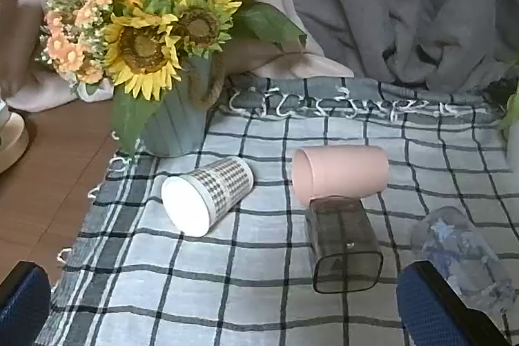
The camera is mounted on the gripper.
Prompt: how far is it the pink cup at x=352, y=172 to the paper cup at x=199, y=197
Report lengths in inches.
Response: I get 6.9 in.

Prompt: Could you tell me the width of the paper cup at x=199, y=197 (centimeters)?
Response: My estimate is 5.9 cm.

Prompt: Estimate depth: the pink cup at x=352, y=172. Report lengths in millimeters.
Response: Depth: 467 mm.

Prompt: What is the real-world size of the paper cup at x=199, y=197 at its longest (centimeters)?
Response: 10.9 cm or so.

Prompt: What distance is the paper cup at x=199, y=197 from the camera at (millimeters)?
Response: The paper cup at x=199, y=197 sits about 442 mm away.

